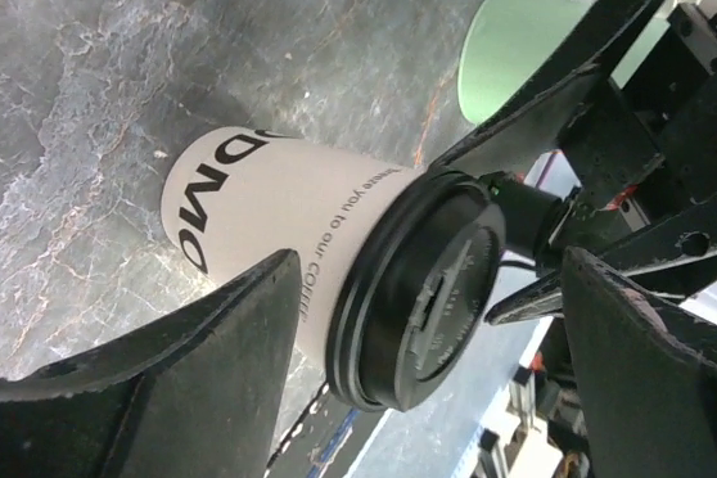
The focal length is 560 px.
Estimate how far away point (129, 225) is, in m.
0.212
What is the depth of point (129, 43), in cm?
18.8
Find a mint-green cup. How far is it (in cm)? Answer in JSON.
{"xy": [523, 23], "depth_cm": 38.2}
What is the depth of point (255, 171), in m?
0.201
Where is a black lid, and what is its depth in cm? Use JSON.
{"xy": [424, 269], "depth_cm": 16.4}
